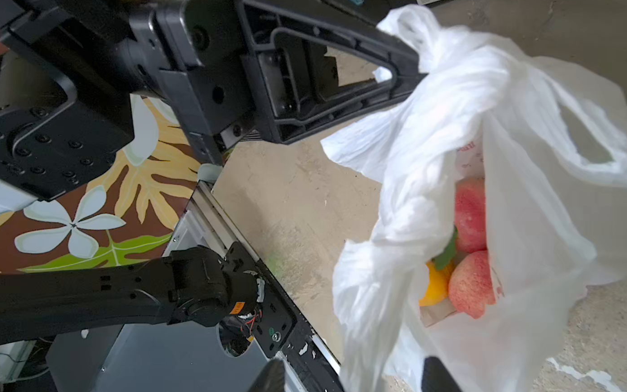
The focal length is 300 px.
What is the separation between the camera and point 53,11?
0.154 metres

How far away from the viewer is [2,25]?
0.156m

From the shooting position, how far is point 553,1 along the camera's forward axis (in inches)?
12.96

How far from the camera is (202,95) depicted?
133 millimetres

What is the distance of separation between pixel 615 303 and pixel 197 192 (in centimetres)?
71.8

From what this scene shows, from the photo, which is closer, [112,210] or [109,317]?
[109,317]

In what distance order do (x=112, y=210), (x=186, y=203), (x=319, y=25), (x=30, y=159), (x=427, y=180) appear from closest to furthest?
1. (x=427, y=180)
2. (x=319, y=25)
3. (x=30, y=159)
4. (x=112, y=210)
5. (x=186, y=203)

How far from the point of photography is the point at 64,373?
33.15 inches

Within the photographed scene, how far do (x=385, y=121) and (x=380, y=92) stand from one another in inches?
0.65

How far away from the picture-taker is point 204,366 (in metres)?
0.558

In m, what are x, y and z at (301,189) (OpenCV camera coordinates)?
(-0.016, -0.010, 0.516)

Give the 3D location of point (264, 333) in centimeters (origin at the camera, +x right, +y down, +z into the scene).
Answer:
(-7.2, 19.9, 47.9)

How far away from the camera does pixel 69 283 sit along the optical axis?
13.61 inches

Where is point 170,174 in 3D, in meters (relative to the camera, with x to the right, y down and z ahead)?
(-0.293, -0.040, 0.677)

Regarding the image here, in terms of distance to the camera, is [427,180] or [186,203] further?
[186,203]

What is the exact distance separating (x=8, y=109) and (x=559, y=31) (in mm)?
477

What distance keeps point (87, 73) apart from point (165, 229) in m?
0.595

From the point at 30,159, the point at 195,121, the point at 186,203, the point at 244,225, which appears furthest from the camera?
the point at 186,203

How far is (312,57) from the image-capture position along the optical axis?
0.148 m

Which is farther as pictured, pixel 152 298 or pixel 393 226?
pixel 152 298

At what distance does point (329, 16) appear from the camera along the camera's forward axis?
0.121 metres

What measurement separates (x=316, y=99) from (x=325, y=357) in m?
0.357

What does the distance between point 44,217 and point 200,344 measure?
0.333 metres
